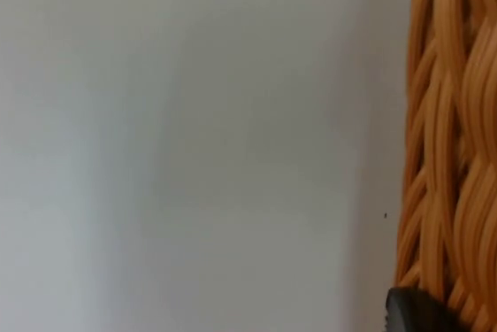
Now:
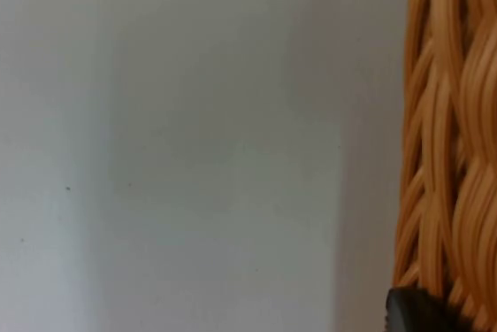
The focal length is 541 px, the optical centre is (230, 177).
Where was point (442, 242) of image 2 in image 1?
moved
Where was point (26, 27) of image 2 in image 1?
out of view
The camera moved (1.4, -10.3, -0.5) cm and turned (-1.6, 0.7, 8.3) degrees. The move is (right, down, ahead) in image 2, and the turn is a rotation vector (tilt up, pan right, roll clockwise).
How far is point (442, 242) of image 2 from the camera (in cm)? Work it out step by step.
In image 1: it moved, so can't triangulate
Estimated depth ≈ 12.3 cm
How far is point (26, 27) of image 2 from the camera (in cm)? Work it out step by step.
In image 1: out of view, so can't triangulate
Estimated depth ≈ 15.4 cm
